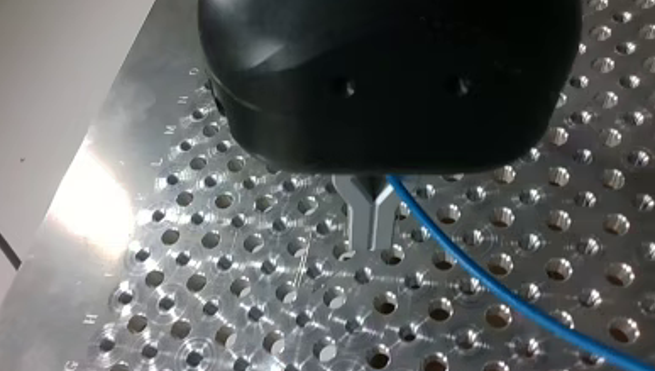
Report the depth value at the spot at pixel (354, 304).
19 cm
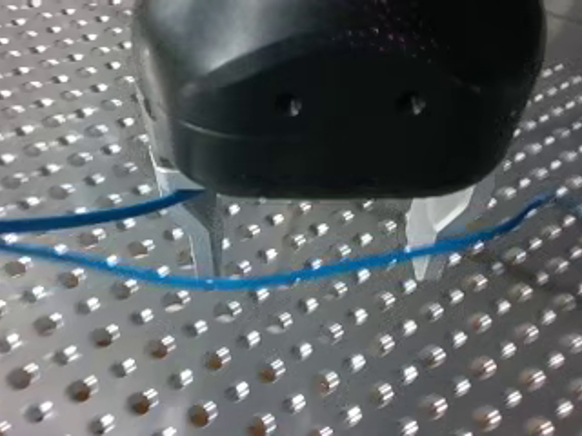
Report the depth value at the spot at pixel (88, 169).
24 cm
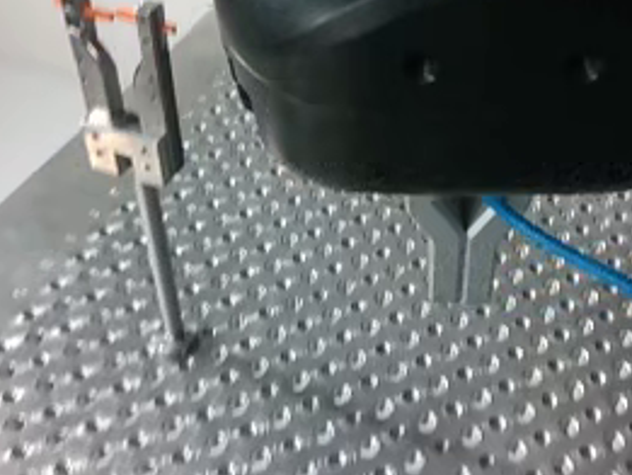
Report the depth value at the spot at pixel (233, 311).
37 cm
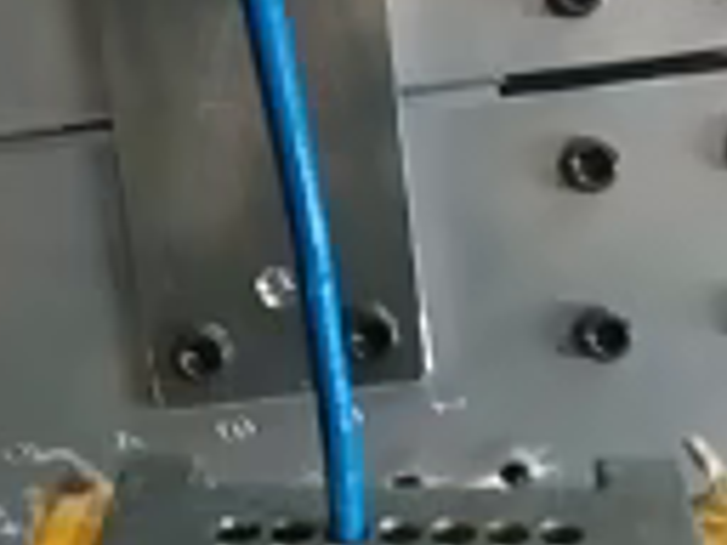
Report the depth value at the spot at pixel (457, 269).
31 cm
